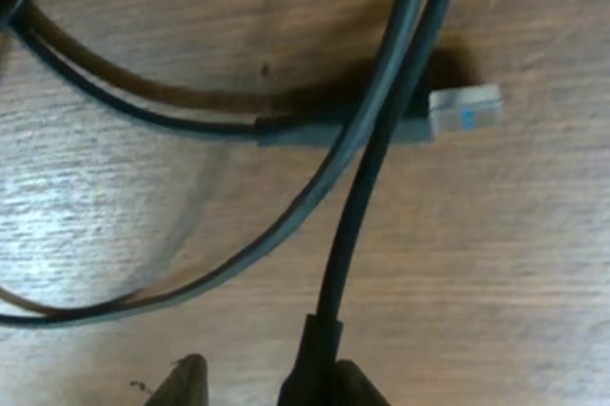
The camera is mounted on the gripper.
(1) If the gripper were to line up with the silver plug at column 464, row 105, would it shift left or right?
a) right b) left
Solution: a
(2) How far in front of the tool tip does the silver plug at column 464, row 105 sit along the approach axis, ignoring sideways offset?
a) 3.3 centimetres b) 1.7 centimetres
Solution: a
(3) Determine the vertical component, in the gripper camera image, of the silver plug at column 464, row 105's offset from the gripper's pointing line.
a) up: 4.0 centimetres b) down: 4.0 centimetres
Solution: a
